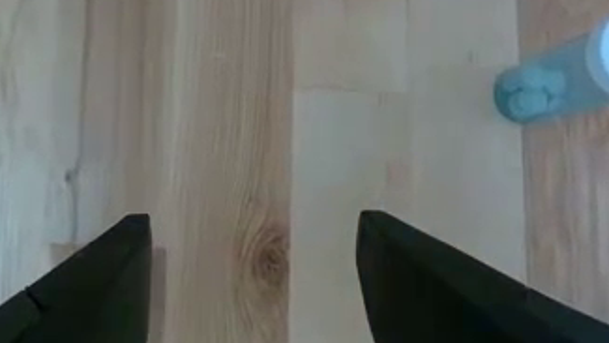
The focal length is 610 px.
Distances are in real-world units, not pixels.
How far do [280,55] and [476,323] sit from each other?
167 millimetres

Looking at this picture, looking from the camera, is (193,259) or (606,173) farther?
(606,173)

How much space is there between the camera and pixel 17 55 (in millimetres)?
204

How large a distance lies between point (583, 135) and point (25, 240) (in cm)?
21.1

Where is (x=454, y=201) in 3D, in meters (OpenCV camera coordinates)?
(0.054, 0.011, 0.237)

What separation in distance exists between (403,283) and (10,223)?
0.158m

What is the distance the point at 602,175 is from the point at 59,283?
0.228 m

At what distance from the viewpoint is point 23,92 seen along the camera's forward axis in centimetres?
20.3

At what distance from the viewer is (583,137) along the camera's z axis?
0.823ft

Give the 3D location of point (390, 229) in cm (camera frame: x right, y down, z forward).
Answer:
(1.3, 0.9, 10.2)

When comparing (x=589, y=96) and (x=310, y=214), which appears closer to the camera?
(x=589, y=96)

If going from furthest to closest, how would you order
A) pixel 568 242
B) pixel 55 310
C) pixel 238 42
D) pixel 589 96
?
pixel 568 242
pixel 238 42
pixel 589 96
pixel 55 310

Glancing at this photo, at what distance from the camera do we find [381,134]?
0.763ft

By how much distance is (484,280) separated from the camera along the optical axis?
3.25 inches

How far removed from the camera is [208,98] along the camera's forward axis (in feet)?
0.717

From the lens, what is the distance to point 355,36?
233 millimetres

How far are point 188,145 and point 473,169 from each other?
0.106m

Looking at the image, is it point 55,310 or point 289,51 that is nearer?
point 55,310

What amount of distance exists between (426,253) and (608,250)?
185mm

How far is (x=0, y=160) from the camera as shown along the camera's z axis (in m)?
0.200

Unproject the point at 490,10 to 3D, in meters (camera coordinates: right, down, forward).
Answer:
(0.070, -0.063, 0.247)

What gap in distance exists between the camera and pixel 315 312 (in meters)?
0.222

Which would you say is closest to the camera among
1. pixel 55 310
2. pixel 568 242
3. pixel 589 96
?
pixel 55 310
